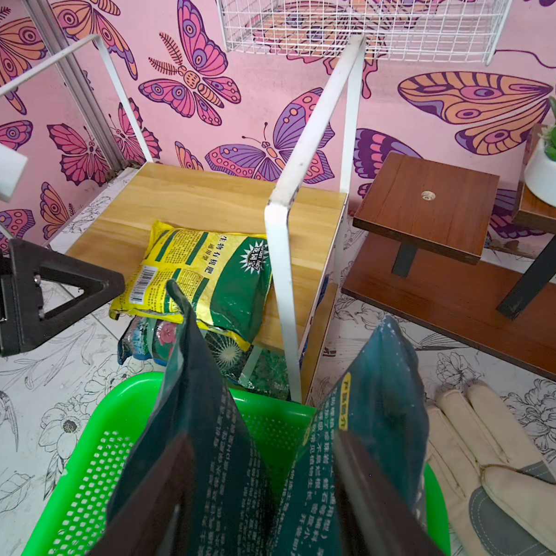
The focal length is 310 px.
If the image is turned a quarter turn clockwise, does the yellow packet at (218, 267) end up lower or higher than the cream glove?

Higher

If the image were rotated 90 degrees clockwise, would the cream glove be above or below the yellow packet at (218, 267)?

Below

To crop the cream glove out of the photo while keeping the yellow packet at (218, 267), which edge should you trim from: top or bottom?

Bottom

